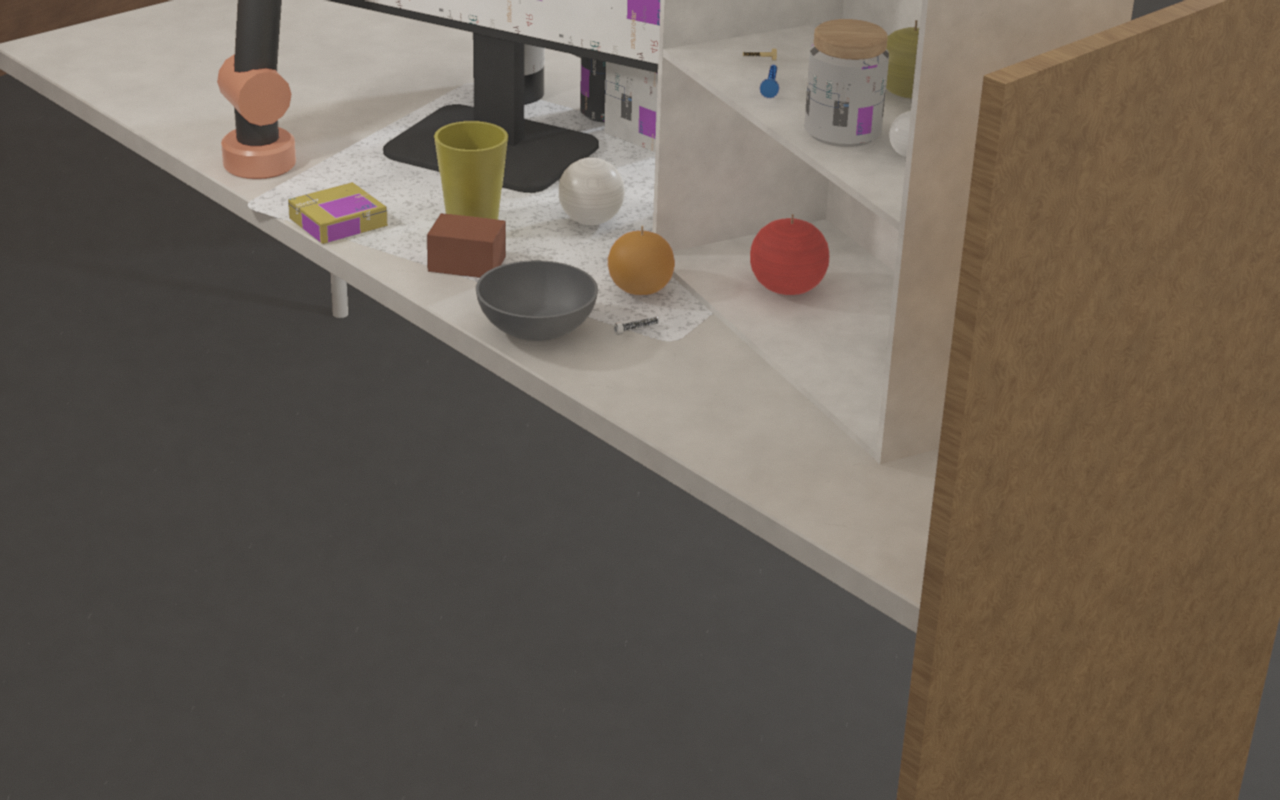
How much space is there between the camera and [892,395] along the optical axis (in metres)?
1.90

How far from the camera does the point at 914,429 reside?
6.346 feet

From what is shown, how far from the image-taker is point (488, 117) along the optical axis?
8.177ft

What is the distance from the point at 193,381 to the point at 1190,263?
2.27 metres

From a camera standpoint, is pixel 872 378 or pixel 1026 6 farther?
pixel 872 378

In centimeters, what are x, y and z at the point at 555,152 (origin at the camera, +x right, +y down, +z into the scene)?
(-10.0, -29.2, 248.2)

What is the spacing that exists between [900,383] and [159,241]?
8.322 feet

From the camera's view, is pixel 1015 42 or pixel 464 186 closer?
pixel 1015 42

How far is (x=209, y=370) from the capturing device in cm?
370.4

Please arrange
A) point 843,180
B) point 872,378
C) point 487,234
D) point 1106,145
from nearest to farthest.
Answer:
point 1106,145 < point 843,180 < point 872,378 < point 487,234

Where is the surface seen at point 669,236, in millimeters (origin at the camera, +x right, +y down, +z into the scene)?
(32, -176, 2264)

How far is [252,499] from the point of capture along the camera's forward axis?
336.1 centimetres

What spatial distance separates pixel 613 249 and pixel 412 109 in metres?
0.54

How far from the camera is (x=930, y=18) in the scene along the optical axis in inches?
67.52

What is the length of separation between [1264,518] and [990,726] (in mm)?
420

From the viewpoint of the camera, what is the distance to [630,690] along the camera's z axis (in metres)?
2.98

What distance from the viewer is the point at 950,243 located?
1.84 meters
